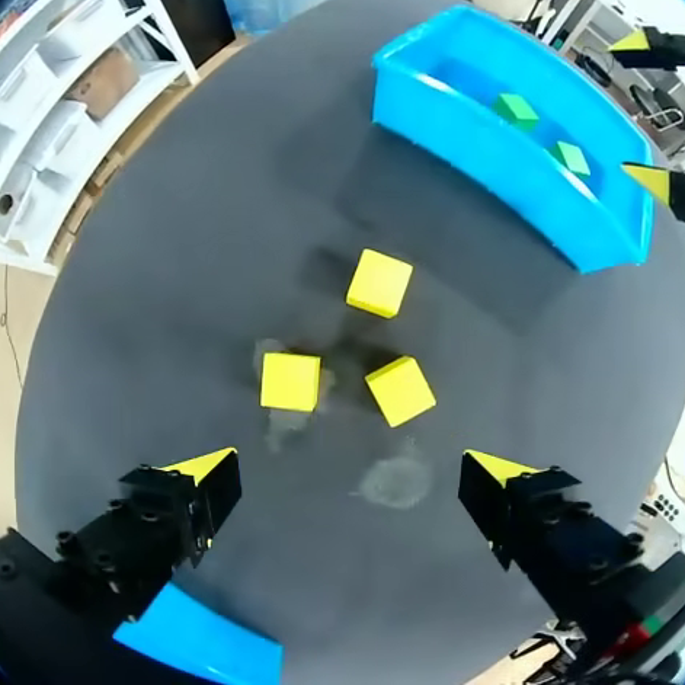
Input: When the small yellow plastic cube at pixel x=291, y=375 and the green cube at pixel x=514, y=109 are slid together sideways, which edge of the small yellow plastic cube at pixel x=291, y=375 makes contact, right or left?
Output: Right.
Input: Should I advise someone starting from the green cube at pixel x=514, y=109 to search to the left in the image for the small yellow plastic cube at pixel x=291, y=375?
Output: Yes.
Input: Going from the top of the image toward the bottom, which do you get to later: the small yellow plastic cube at pixel x=291, y=375 or the green cube at pixel x=514, y=109?
Output: The small yellow plastic cube.
